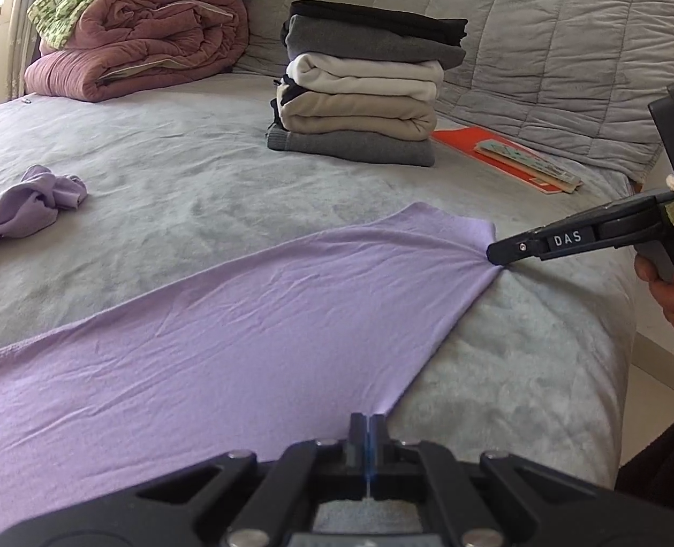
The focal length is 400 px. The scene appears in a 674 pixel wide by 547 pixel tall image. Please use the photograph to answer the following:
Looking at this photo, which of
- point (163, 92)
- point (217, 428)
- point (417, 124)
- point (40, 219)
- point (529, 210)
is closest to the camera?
point (217, 428)

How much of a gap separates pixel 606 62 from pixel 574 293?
0.61m

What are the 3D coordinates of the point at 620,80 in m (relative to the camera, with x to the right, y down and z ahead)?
(0.514, -0.390, 0.549)

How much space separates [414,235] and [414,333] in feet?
0.35

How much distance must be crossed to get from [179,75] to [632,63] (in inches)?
40.15

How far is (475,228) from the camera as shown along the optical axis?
0.33 metres

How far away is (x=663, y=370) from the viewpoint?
2.674ft

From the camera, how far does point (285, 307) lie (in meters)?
0.21

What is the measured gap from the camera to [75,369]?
0.519ft

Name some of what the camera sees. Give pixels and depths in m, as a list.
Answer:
- grey bed [183, 167]: 0.385 m
- lilac cloth [220, 327]: 0.195 m
- rolled pink quilt [140, 38]: 0.777 m

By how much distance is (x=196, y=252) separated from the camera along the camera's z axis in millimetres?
247

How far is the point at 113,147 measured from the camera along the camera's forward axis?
43.7 centimetres

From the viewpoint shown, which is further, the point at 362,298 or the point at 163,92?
the point at 163,92

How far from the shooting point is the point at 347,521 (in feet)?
0.39

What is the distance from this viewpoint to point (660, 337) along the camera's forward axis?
80.7cm

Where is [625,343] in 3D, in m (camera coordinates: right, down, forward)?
(0.211, 0.044, 0.235)

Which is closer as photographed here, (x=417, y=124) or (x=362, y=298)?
(x=362, y=298)

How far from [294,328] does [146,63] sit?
92.9cm
